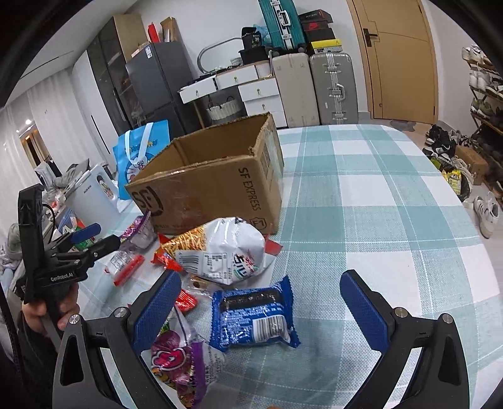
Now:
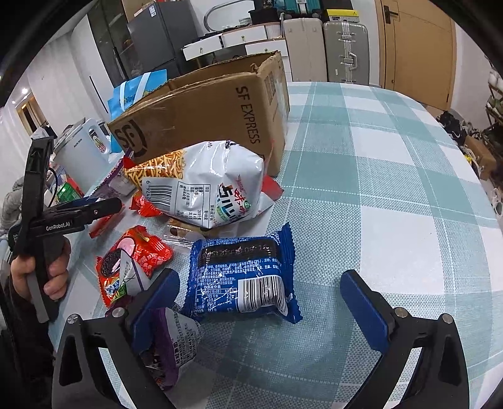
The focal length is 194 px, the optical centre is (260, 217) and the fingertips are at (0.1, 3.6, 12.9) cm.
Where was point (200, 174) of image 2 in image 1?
[219, 246]
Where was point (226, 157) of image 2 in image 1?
[236, 232]
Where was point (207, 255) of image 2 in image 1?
[227, 303]
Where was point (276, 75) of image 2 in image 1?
[269, 141]
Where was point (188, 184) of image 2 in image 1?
[210, 253]
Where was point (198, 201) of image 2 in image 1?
[218, 266]
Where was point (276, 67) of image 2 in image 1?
[269, 133]
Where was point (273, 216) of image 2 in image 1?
[275, 268]
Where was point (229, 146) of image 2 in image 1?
[238, 222]
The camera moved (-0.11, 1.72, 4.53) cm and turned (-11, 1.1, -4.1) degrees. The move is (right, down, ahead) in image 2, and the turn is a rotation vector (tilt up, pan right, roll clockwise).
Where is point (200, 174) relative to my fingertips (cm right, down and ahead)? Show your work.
Match in image 1: (219, 246)
Lens distortion: too large to triangulate
Depth by eye ≈ 11.2 cm
Right of the camera ≈ -3.6 cm
Down from the camera ≈ -2.6 cm
Offset = (right, down, depth) - fingertips = (-3.6, -2.6, 11.2) - (0.1, 3.6, 12.9) = (-3.7, -6.2, -1.7) cm
Between the fingers? no
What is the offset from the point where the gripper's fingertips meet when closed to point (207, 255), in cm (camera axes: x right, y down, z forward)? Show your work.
Match in image 1: (227, 303)
Lens distortion: too large to triangulate
Depth by eye ≈ 12.4 cm
Right of the camera ≈ -3.6 cm
Down from the camera ≈ 2.5 cm
Offset = (right, down, depth) - fingertips = (-3.6, 2.5, 12.4) - (0.1, 3.6, 12.9) = (-3.7, -1.1, -0.5) cm
Between the fingers? maybe
